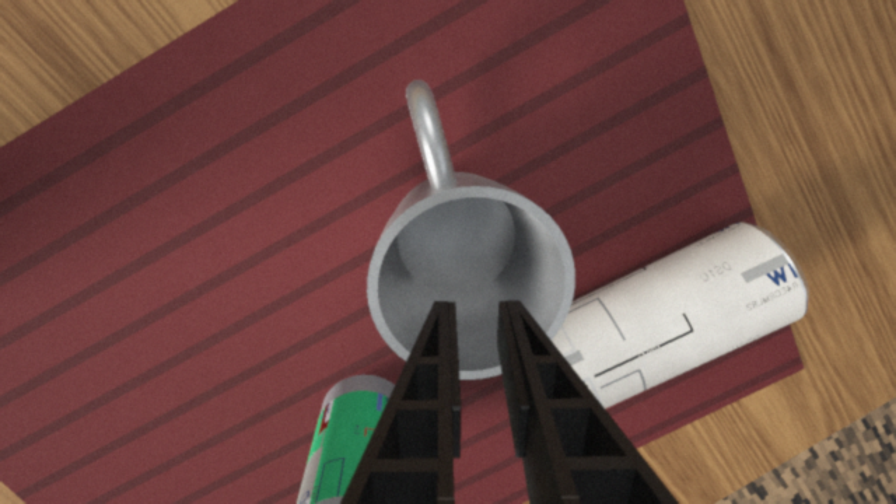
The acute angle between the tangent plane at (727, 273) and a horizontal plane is 48°.
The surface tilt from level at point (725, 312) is 15°.
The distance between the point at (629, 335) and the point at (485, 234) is 8.3 cm.
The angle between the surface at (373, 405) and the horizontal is 90°.
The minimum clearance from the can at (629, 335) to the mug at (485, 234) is 1.5 cm.
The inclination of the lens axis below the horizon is 70°.
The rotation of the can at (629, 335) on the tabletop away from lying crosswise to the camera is 27°.
